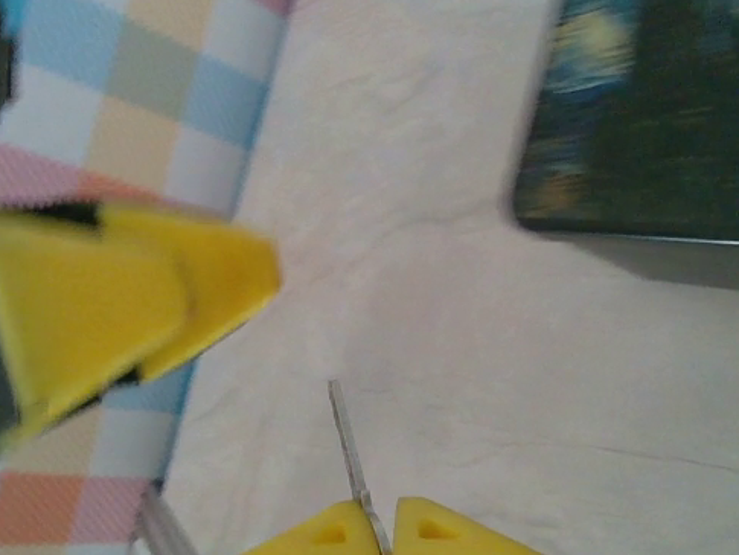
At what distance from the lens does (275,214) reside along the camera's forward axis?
0.62m

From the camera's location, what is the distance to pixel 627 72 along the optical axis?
200 millimetres

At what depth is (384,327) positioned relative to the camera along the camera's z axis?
41.8 cm

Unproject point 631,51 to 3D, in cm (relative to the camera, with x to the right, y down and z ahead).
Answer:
(8.7, -7.5, 20.1)

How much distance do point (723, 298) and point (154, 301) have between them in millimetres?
219

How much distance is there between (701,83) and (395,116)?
0.31 metres

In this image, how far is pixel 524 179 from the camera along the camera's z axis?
224mm

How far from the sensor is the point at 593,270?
29.2cm

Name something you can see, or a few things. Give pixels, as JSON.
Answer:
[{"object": "thin silver metal key", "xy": [354, 453]}]

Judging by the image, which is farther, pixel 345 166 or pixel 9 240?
pixel 345 166

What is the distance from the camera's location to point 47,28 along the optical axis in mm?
637

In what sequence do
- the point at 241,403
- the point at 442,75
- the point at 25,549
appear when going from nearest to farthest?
1. the point at 442,75
2. the point at 241,403
3. the point at 25,549

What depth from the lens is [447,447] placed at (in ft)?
1.12

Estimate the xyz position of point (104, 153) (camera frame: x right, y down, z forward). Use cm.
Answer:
(-29.7, -13.9, 67.9)

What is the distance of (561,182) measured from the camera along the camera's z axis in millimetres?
210

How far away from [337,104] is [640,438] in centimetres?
41.1

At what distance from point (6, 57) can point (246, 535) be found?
437 mm

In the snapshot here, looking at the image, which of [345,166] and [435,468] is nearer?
[435,468]
